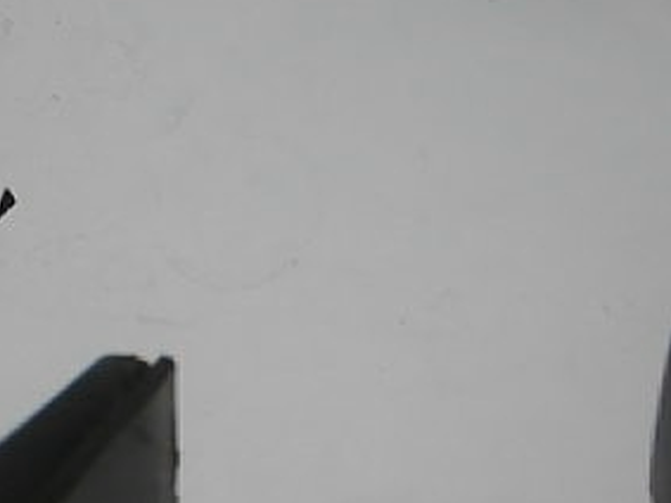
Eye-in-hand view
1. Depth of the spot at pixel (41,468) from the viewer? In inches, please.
3.8in.
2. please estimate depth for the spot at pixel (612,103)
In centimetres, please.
34.0cm.
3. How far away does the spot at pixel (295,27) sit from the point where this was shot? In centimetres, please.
35.7cm.
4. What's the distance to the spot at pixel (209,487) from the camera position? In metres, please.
0.314m.
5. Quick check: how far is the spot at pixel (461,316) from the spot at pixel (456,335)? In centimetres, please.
0.6cm.
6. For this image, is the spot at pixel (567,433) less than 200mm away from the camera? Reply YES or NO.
NO.
